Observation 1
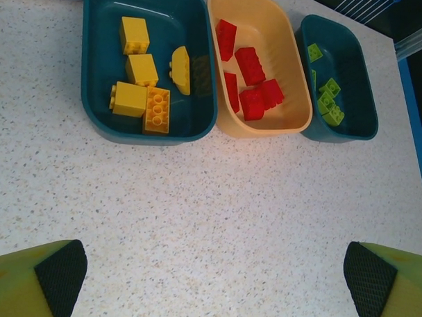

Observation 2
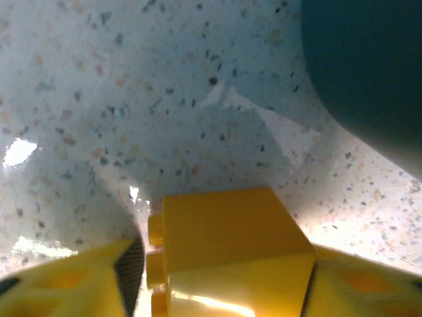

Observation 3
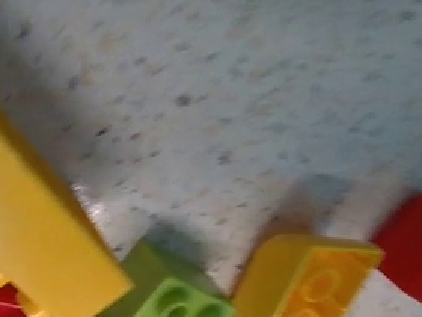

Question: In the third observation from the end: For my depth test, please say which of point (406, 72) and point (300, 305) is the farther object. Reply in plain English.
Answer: Checking point (406, 72) against point (300, 305), the farther from the camera turns out to be point (406, 72).

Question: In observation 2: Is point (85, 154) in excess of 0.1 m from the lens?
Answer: nope

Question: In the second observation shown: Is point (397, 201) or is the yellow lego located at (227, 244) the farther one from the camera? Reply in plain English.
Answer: Between the yellow lego located at (227, 244) and point (397, 201), the one that lies farther from the camera is point (397, 201).

